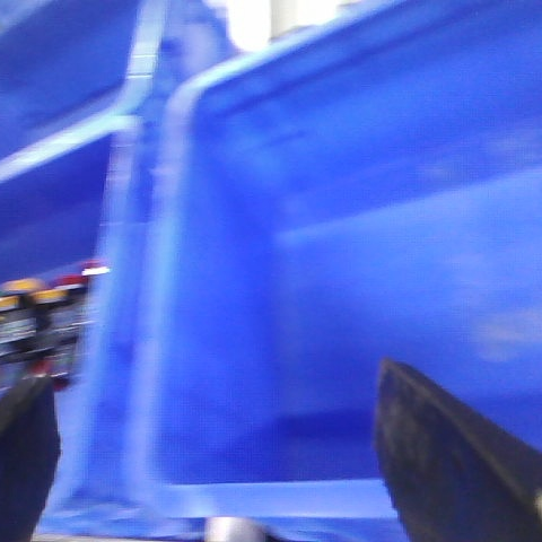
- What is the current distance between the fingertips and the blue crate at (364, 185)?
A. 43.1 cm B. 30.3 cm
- A.
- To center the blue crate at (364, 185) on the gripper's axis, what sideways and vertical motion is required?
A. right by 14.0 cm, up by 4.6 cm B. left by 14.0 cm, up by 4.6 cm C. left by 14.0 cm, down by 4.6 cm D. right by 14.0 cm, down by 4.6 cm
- D.
